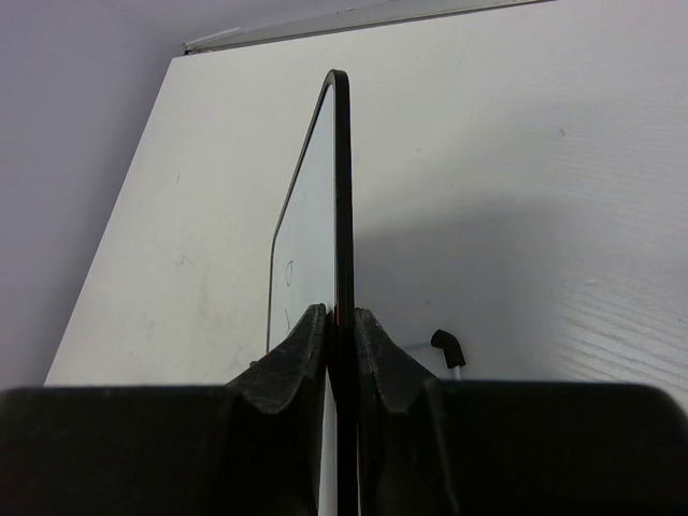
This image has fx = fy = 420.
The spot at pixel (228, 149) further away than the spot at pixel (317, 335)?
Yes

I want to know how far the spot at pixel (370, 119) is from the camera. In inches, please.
14.1

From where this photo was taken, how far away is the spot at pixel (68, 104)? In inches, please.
26.2

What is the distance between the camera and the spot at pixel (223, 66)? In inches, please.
22.6

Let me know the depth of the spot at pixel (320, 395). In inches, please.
3.9

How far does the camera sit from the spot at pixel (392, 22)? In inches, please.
15.0

